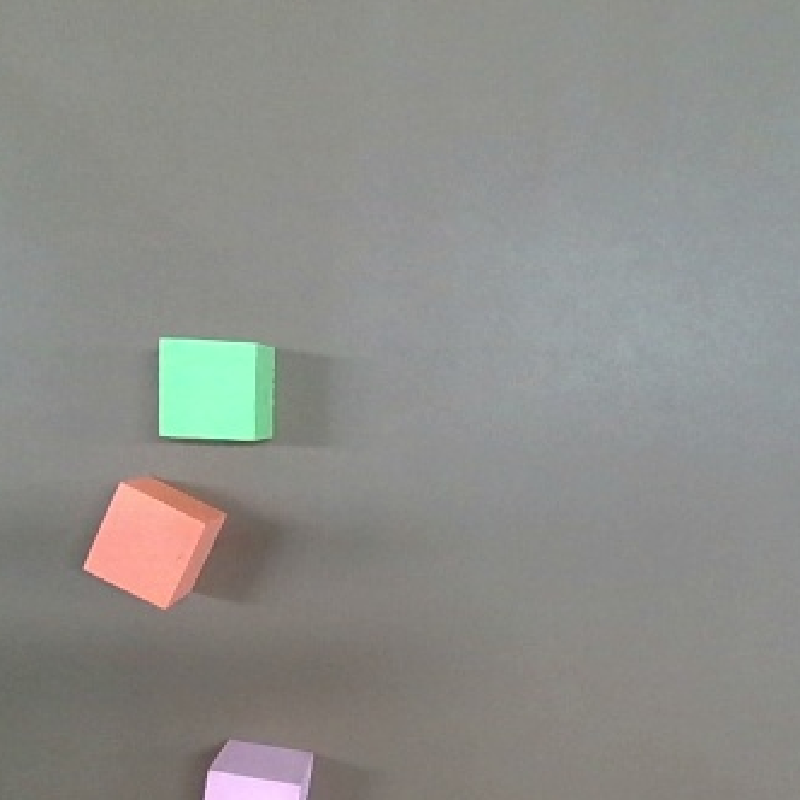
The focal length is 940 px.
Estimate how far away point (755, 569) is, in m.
0.643
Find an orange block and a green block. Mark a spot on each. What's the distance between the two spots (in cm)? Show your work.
Orange block: pixel (160, 533), depth ~ 58.5 cm
Green block: pixel (213, 384), depth ~ 56.8 cm
Offset in the image plane ~ 9.8 cm
Depth offset = 58.5 - 56.8 = 1.7 cm
Distance = sqrt(offset in the image plane**2 + depth offset**2) = sqrt(9.8**2 + 1.7**2) = 9.9 cm
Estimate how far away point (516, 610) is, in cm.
65.1
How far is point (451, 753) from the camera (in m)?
0.670
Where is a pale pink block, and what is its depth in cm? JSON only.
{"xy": [256, 786], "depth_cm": 60.8}
